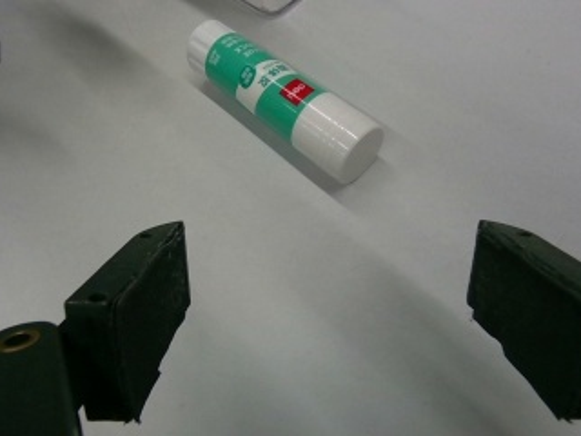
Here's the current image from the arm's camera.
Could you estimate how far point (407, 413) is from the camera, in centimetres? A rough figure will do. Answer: It's roughly 12 centimetres from the lens.
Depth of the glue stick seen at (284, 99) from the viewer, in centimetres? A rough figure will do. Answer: 15 centimetres from the camera.
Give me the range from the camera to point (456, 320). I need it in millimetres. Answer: Somewhere near 131 millimetres.
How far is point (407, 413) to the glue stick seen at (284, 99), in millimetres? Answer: About 117 millimetres.
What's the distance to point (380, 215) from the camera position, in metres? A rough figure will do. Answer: I'd say 0.15 metres.
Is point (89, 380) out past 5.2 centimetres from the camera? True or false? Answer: true
